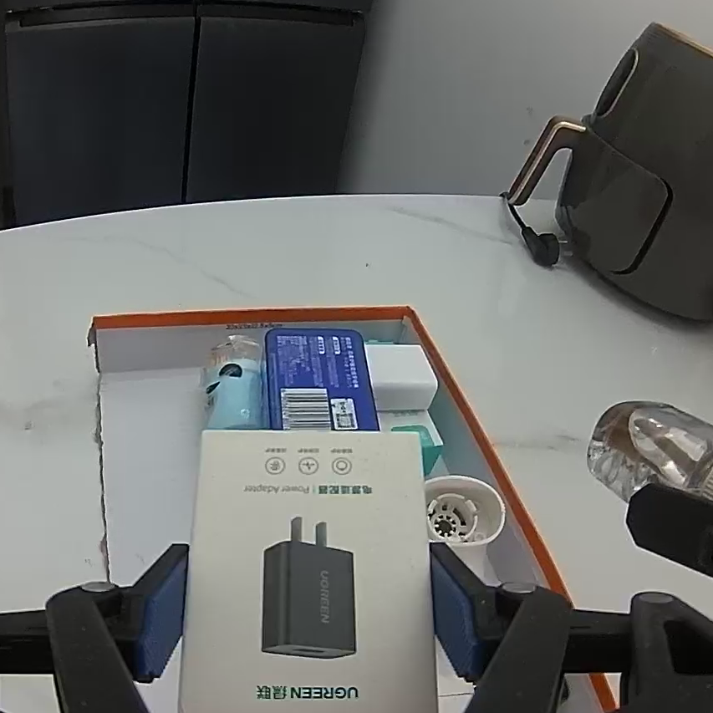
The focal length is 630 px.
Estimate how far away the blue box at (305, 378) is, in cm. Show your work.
Physical size ≈ 5.7 cm
Edges: (263, 378), (370, 380)
Size in pixels = √((370 - 263)² + (380 - 378)²) = 107 px
Depth = focal length × physical size / size in pixels = 630 × 5.7 / 107 = 33.6 cm
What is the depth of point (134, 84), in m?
1.095
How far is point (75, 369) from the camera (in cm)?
41.6
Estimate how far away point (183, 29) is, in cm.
105.3
